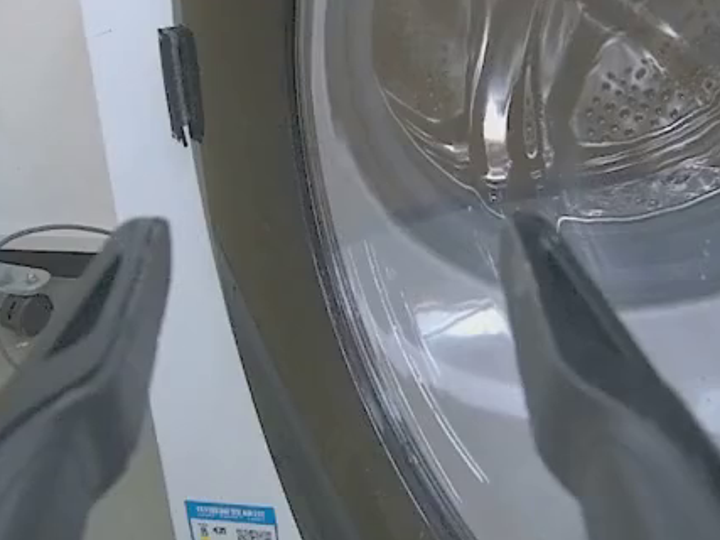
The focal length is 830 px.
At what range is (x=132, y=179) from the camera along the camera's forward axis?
1.604ft

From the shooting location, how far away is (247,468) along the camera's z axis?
599 millimetres

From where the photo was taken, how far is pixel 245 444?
0.587m

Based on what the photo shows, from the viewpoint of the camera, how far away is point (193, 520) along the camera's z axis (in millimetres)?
636
